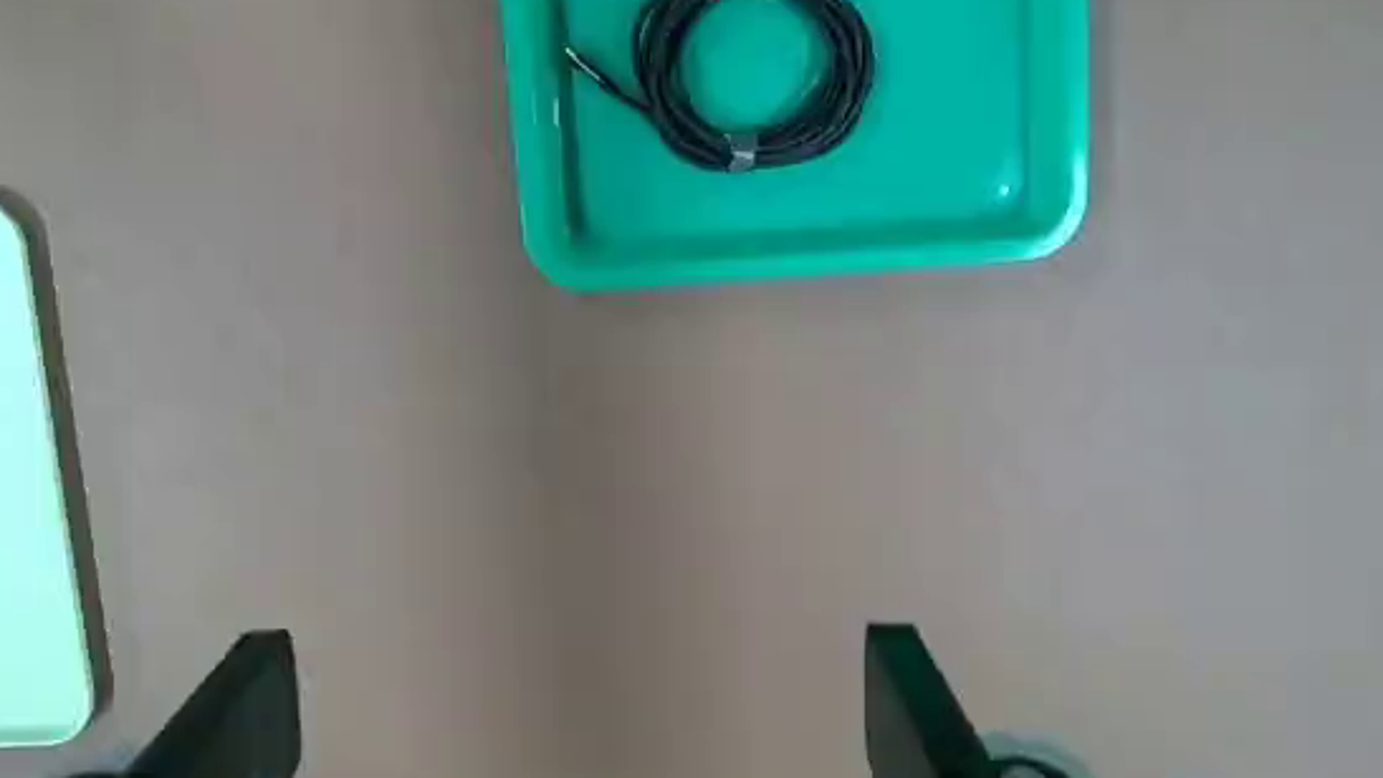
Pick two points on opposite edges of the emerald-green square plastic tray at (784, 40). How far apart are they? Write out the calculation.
Physical size: about 33.7 cm
Edges: (507, 61), (1087, 19)
Size in pixels = sqrt((1087 - 507)^2 + (61 - 19)^2) = 582 px
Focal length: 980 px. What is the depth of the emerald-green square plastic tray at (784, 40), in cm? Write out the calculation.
Depth = focal length * physical size / size in pixels = 980 * 33.7 / 582 = 56.7 cm
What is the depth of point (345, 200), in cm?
61.3
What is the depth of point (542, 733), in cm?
67.1
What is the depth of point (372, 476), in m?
0.64
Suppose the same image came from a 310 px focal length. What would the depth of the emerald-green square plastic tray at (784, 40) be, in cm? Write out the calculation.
Depth = focal length * physical size / size in pixels = 310 * 33.7 / 582 = 18.0 cm
